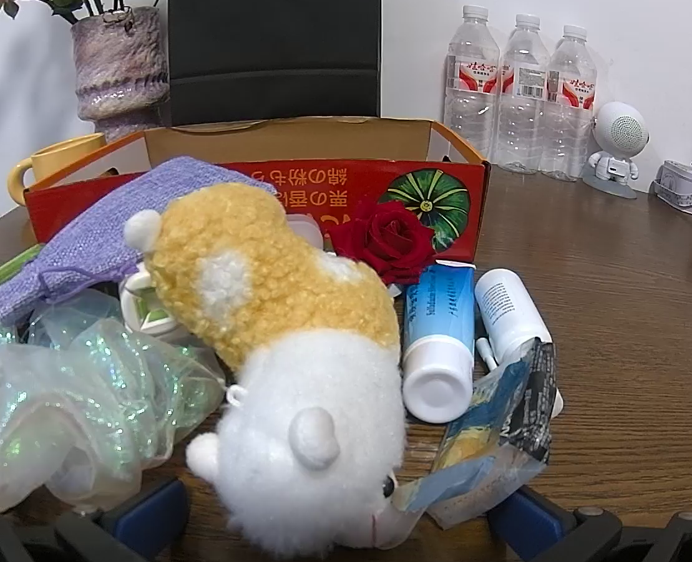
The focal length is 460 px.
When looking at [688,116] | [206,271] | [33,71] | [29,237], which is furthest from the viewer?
[33,71]

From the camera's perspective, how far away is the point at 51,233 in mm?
284

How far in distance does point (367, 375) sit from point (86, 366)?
0.09m

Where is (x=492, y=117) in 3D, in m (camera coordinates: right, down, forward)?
(0.193, -0.227, 0.581)

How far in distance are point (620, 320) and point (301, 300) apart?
21.7 cm

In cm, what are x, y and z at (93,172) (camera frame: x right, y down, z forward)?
(-23.3, -11.2, 38.5)

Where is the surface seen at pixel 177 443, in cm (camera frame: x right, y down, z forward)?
(-6.6, 6.1, 16.3)

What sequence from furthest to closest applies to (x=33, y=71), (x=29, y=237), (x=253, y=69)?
1. (x=33, y=71)
2. (x=253, y=69)
3. (x=29, y=237)

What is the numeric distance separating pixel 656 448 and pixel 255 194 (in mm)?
198

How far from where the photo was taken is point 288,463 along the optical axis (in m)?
0.10

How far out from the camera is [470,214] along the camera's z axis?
0.29 metres

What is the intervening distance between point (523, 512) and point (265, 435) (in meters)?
0.07

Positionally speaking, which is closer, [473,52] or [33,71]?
[473,52]

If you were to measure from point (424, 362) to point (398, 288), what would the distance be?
0.09 m

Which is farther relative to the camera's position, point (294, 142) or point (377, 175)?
point (294, 142)

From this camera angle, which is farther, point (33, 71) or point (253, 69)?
point (33, 71)

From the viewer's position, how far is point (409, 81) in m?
0.60

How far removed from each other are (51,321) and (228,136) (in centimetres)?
35.8

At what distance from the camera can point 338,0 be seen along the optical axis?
455 millimetres

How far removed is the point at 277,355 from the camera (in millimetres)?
134

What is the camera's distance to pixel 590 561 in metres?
0.06

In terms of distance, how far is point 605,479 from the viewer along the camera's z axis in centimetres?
14.9

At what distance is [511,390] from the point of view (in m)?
0.14
